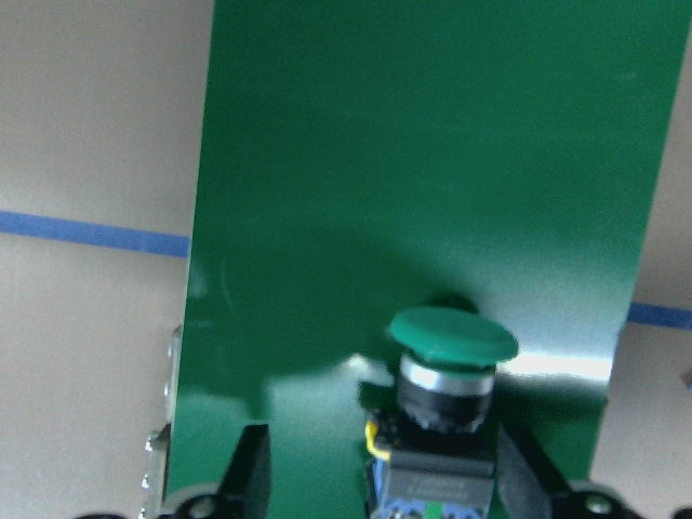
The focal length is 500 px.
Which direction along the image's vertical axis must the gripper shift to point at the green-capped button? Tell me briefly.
Up, toward the green-capped button.
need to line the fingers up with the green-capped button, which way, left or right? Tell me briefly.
Going by the photo, right.
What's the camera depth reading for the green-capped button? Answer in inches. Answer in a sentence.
I'd estimate 6.1 inches.
